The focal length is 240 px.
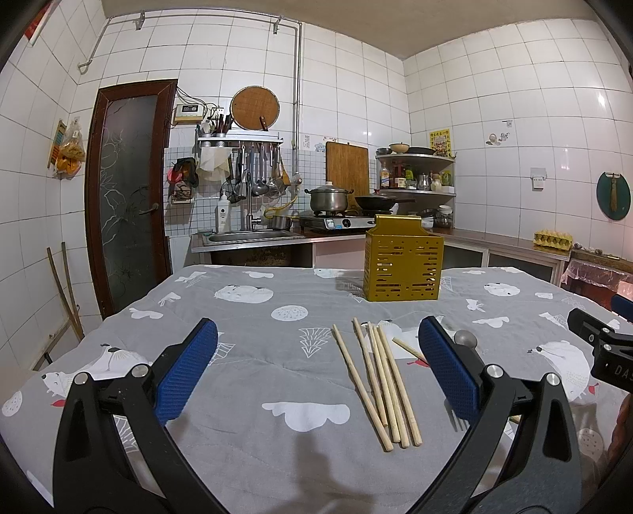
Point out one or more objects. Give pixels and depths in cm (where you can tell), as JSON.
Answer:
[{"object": "yellow slotted utensil holder", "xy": [403, 266], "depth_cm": 45.0}, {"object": "corner shelf", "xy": [415, 174], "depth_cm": 212.7}, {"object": "brown door", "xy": [127, 190], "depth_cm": 123.6}, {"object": "sink counter", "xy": [253, 237]}, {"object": "pot", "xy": [330, 200], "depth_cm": 151.6}]

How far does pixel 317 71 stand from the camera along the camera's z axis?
1.690 metres

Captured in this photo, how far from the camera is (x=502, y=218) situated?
1570 millimetres

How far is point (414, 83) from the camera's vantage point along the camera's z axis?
2.083m

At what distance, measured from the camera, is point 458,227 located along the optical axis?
1.975 metres

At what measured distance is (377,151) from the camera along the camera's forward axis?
209.7 centimetres

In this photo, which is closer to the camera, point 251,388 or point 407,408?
point 407,408

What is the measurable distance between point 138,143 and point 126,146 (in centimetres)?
9.7

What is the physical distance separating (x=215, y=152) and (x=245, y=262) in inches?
28.86

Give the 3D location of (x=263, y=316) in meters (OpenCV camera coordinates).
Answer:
(-0.088, 0.107, 0.388)

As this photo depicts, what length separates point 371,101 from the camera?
200.2 cm

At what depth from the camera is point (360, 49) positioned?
6.031ft

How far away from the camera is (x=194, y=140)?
1.378 m

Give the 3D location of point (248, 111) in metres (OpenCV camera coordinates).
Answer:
(-0.484, -1.006, 1.495)

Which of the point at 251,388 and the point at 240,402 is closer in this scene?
the point at 240,402

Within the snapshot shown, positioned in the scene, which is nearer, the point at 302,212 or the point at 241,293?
the point at 241,293

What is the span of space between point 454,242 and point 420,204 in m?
0.847

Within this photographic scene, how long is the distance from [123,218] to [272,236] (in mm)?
1067
